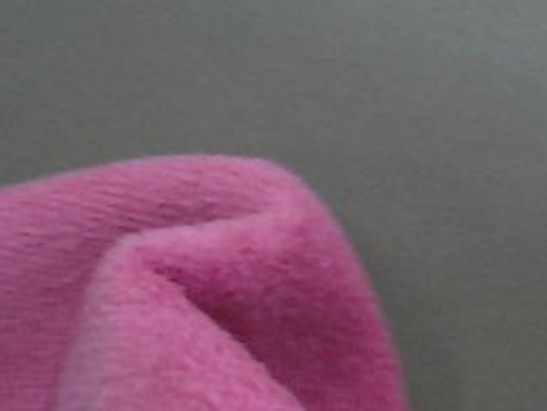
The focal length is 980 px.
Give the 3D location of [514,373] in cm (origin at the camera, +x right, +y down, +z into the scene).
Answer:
(5.5, 3.9, 22.2)

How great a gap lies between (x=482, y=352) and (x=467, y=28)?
7.4 centimetres

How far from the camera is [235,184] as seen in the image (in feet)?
0.696

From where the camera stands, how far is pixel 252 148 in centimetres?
22.2

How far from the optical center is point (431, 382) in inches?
8.71

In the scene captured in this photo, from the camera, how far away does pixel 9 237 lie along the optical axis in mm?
208

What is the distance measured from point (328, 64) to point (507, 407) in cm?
8.8

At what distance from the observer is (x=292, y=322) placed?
0.210 m

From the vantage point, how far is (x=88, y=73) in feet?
0.730

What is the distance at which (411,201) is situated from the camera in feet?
0.729

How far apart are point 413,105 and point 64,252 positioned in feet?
0.273

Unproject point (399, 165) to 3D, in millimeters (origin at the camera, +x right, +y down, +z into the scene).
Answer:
(29, -9, 222)

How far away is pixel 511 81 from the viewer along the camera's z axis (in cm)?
22.3

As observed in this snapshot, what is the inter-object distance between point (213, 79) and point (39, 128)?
4.0cm

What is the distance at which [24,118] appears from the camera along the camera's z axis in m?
0.222

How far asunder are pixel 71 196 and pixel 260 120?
4.5 cm

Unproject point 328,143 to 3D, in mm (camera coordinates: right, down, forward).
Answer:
(13, -14, 222)

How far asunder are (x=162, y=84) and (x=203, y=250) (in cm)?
4.3
